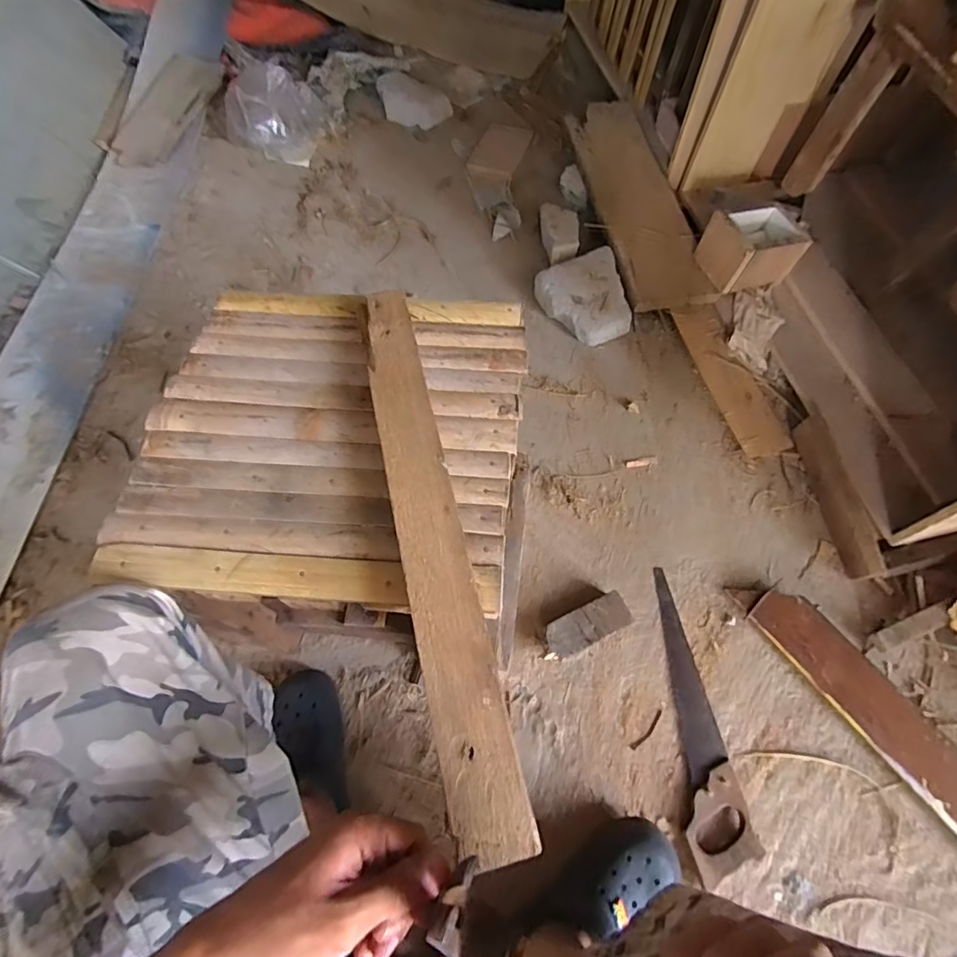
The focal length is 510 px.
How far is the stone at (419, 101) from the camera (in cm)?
149.8
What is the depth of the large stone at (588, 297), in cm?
111.0
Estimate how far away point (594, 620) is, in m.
0.786
